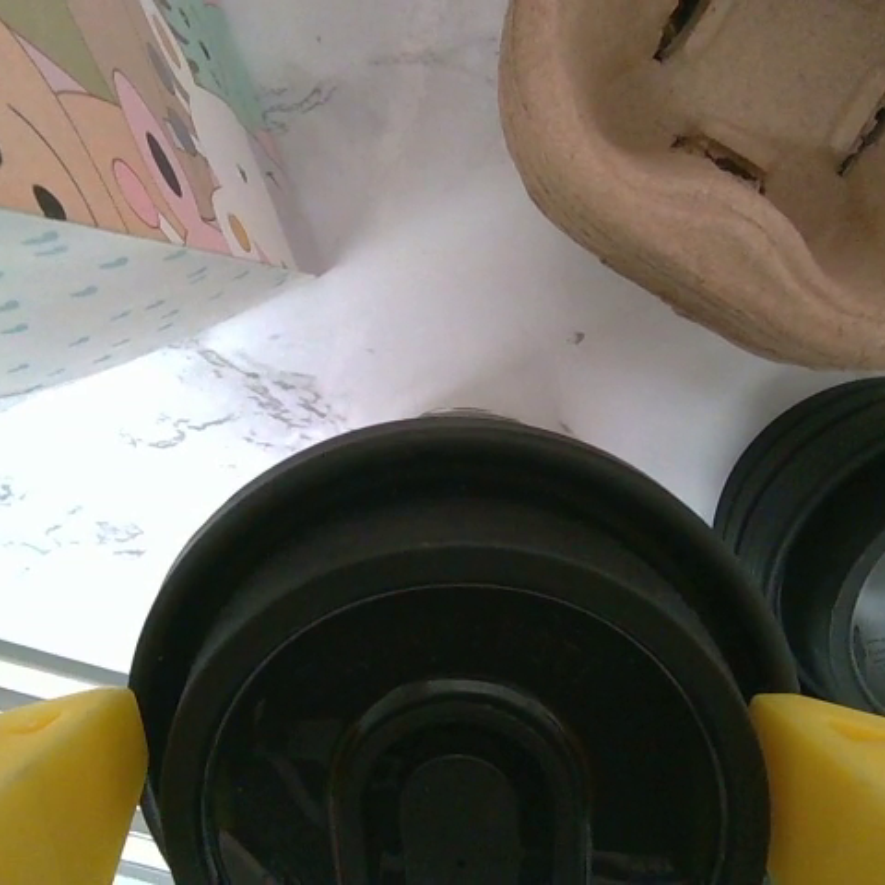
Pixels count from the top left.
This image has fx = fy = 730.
A list sorted from nearest to farthest from the camera puts the brown pulp carrier at column 771, row 166 before the coffee at column 458, row 738. Is that order correct or wrong?
=> wrong
Would a stick that only spans the distance from the camera to the brown pulp carrier at column 771, row 166 be long enough to touch the coffee at column 458, row 738 from the camera?
=> yes
In standard image pixel coordinates, would the check x(the coffee at column 458, row 738) > x(the brown pulp carrier at column 771, row 166) pass?
=> no
With 12 o'clock as straight ahead, which is closer to the direction of the brown pulp carrier at column 771, row 166 for a viewer at the camera looking where it looks: 9 o'clock or 3 o'clock?
=> 3 o'clock
